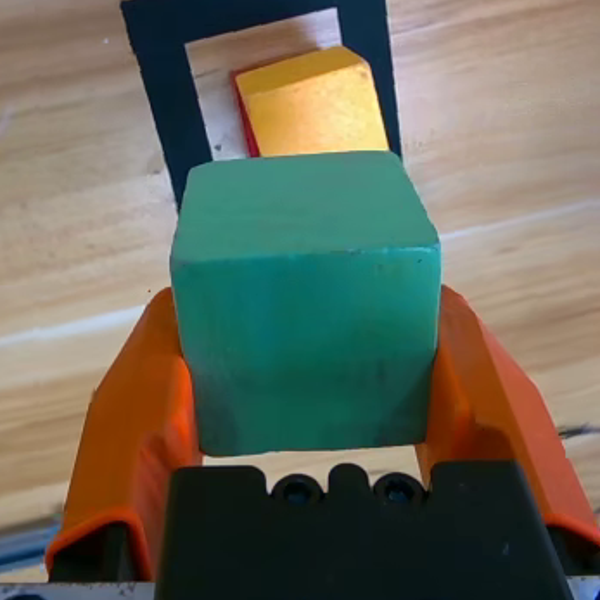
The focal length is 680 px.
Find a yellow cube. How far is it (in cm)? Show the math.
Location: (313, 104)
Edges: (244, 123), (376, 94)
Span in pixels = sqrt((376 - 244)^2 + (123 - 94)^2) = 135 px
Physical span: about 4.1 cm
Depth = focal length * physical span / span in pixels = 680 * 4.1 / 135 = 20.7 cm
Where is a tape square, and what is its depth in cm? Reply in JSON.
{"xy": [161, 83], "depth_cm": 27.6}
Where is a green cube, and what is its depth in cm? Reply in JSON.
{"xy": [305, 300], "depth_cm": 10.7}
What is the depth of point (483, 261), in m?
0.329
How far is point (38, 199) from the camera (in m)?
0.291
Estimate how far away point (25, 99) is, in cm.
27.3
